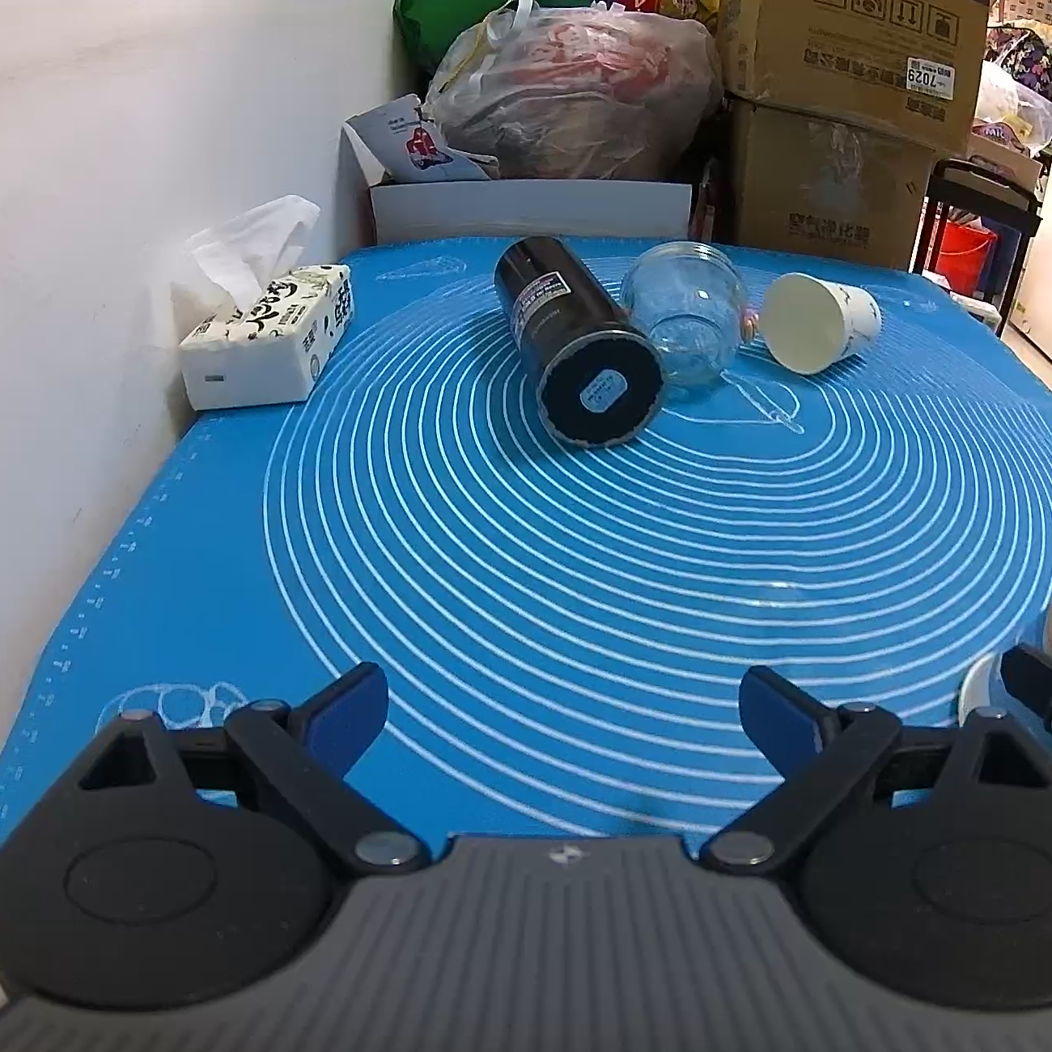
Q1. Viewed from the camera, which direction does the white paper cup move if it trades places with the black cylinder at pixel [576, 353]: left or right? Return JSON.
A1. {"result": "left"}

Q2. Turning the picture a quarter turn counterclockwise, is the black cylinder at pixel [576, 353] then below or above the white paper cup? Return JSON.
A2. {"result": "below"}

